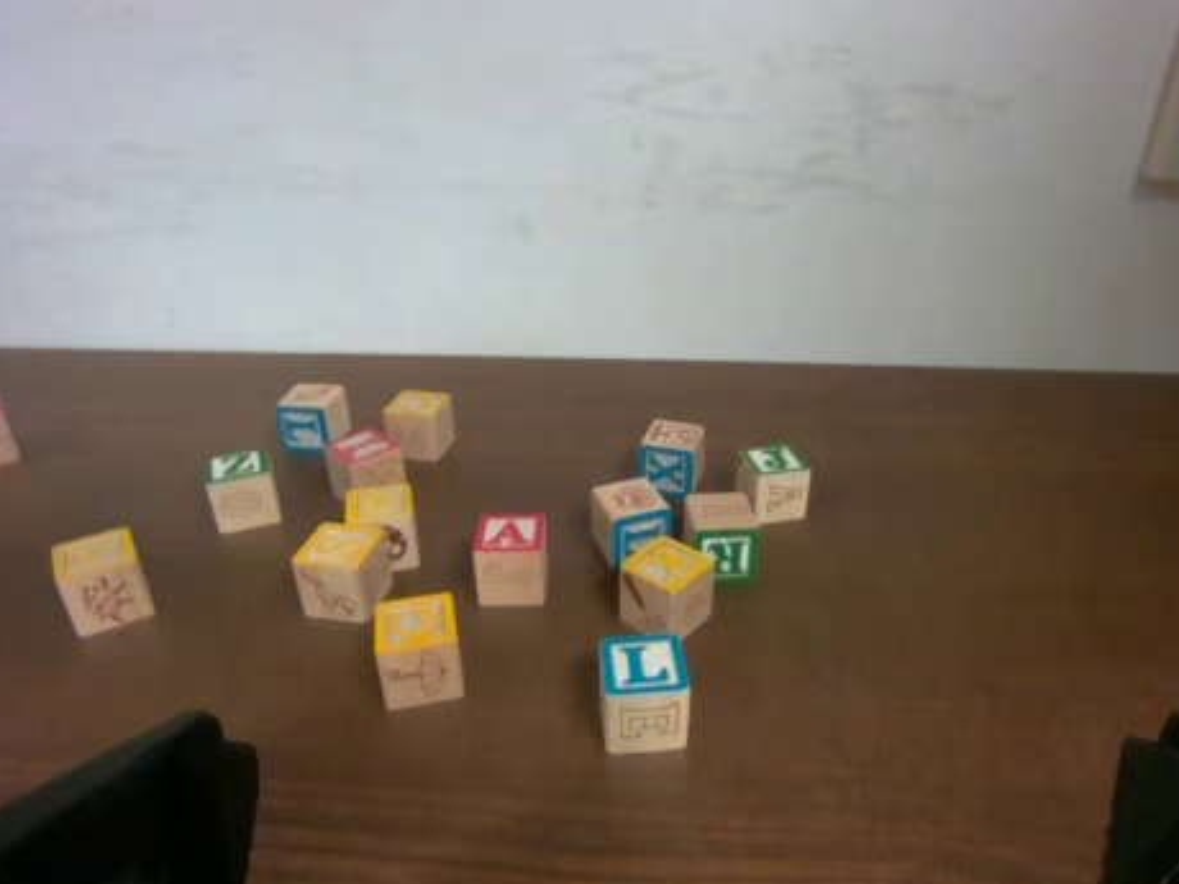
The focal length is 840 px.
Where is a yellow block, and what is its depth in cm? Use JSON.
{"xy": [416, 623], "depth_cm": 32.2}
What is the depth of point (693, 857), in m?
0.270
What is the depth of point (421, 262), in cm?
60.6
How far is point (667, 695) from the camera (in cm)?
29.4
